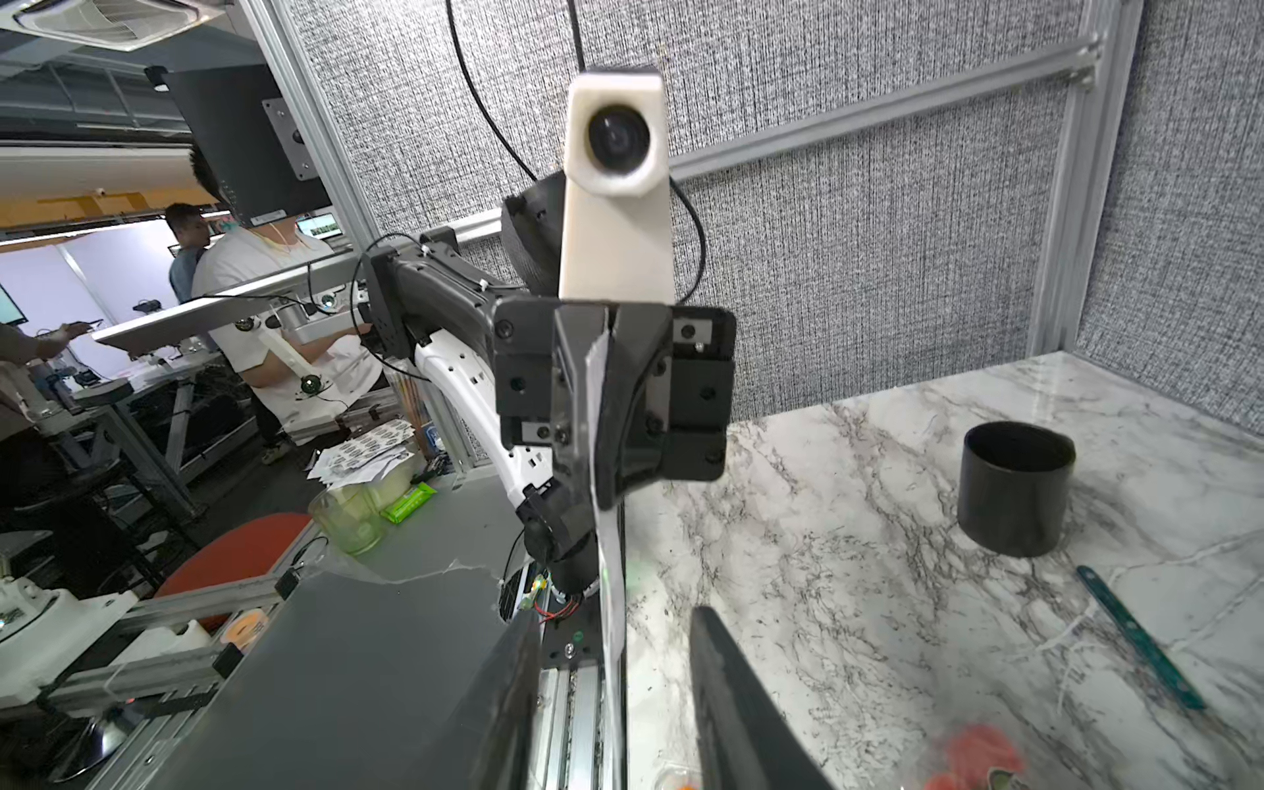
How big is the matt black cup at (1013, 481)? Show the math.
True span ~ 12.7 cm
Edge pixels: (1001, 553), (1024, 423)
Apparent span = sqrt((1024 - 1001)**2 + (553 - 423)**2) = 132 px
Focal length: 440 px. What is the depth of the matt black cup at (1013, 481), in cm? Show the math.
Depth = focal length * true span / apparent span = 440 * 12.7 / 132 = 42.3 cm
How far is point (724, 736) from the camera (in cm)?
7.3
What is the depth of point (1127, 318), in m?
0.641
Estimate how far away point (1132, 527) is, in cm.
44.0
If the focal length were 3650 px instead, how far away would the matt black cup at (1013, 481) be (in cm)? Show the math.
Depth = focal length * true span / apparent span = 3650 * 12.7 / 132 = 351.2 cm
